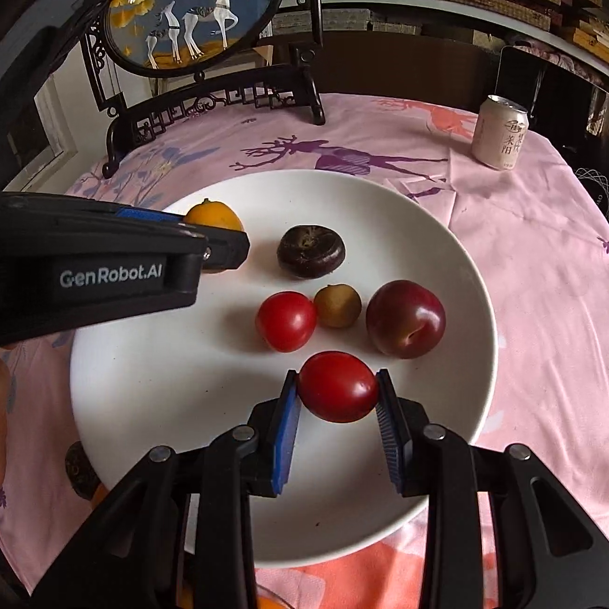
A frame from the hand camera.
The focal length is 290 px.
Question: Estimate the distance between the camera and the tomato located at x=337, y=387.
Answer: About 0.102 m from the camera.

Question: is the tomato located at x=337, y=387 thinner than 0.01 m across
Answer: no

